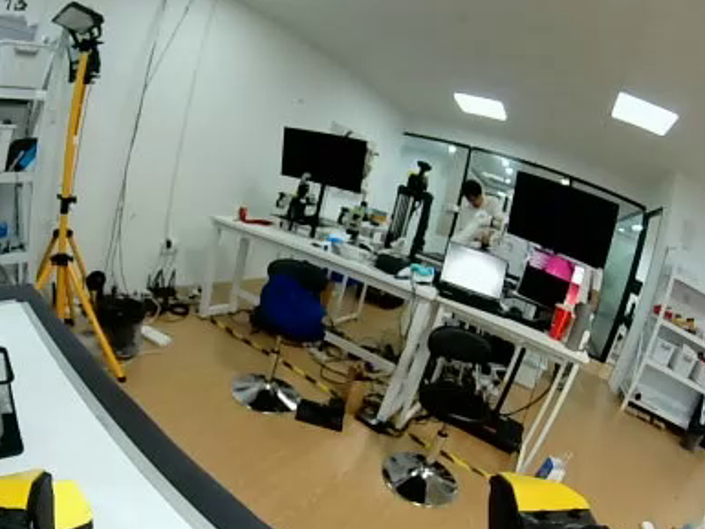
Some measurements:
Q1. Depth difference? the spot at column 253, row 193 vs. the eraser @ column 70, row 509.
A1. 3.34 meters

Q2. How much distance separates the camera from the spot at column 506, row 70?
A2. 3.11 meters

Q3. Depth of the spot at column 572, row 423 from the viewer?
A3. 2.49 meters

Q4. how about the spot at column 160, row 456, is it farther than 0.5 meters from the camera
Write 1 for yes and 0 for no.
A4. 0

